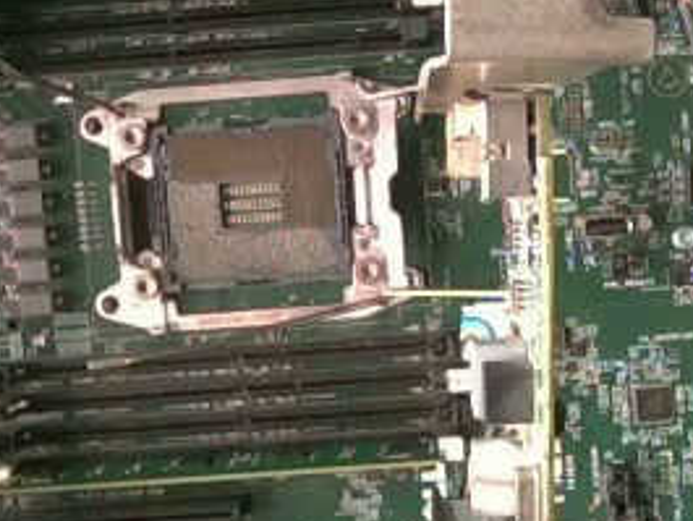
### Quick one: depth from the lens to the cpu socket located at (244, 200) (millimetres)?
approx. 320 millimetres

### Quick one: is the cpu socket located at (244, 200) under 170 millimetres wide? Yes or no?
yes

